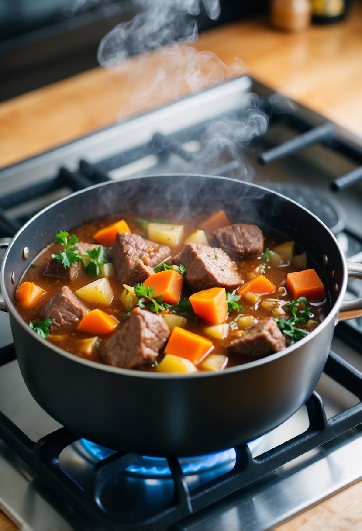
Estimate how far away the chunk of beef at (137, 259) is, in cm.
86.0
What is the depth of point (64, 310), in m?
0.81
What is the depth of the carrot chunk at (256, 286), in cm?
84.6
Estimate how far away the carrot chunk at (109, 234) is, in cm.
90.3
